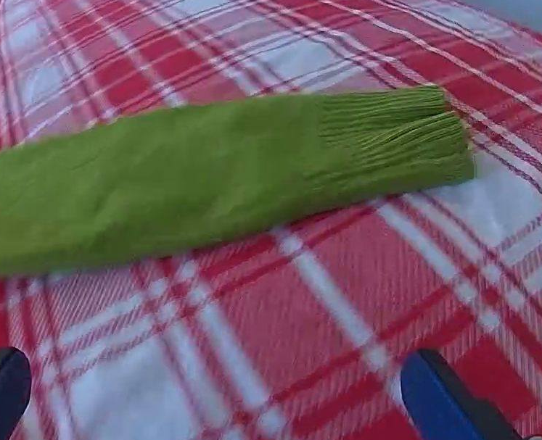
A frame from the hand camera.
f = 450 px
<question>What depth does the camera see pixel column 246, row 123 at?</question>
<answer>Estimated at 0.235 m.</answer>
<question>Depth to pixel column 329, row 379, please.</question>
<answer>About 0.149 m from the camera.</answer>
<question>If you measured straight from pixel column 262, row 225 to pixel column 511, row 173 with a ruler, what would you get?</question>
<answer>They're about 0.127 m apart.</answer>
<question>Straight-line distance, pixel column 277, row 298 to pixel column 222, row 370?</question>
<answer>~0.035 m</answer>
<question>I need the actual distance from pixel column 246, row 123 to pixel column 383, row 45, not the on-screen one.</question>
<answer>Estimated: 0.136 m.</answer>
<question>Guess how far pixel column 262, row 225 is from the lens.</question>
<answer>Its depth is about 0.195 m.</answer>
